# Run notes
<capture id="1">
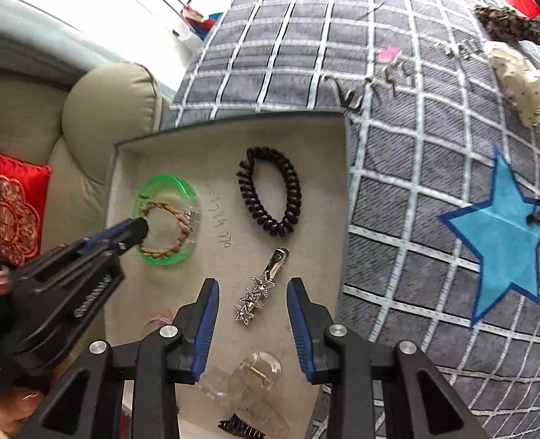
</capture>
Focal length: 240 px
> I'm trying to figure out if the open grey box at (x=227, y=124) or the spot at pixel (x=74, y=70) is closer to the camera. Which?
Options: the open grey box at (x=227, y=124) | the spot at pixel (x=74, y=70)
the open grey box at (x=227, y=124)
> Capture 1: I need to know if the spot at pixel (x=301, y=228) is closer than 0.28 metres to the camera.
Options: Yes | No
Yes
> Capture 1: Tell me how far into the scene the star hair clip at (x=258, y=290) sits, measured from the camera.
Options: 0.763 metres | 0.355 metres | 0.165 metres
0.165 metres
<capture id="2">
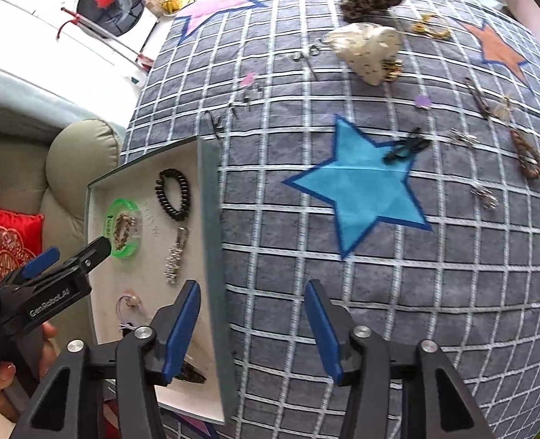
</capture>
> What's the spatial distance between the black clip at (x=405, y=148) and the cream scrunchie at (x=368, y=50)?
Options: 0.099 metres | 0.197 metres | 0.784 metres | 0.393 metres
0.099 metres
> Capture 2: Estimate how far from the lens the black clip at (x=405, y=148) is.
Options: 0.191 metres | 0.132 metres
0.191 metres
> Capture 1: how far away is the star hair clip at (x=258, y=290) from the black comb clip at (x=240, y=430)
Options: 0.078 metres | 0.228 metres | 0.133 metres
0.133 metres
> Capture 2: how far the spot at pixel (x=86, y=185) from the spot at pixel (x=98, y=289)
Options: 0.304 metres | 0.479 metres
0.304 metres
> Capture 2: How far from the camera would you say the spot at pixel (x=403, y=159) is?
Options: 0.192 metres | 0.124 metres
0.192 metres
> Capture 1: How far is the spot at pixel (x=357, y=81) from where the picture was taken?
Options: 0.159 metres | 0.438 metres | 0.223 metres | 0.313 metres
0.159 metres
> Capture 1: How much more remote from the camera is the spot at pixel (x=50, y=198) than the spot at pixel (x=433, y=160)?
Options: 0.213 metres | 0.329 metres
0.329 metres
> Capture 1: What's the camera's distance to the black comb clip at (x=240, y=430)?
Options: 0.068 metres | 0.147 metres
0.147 metres
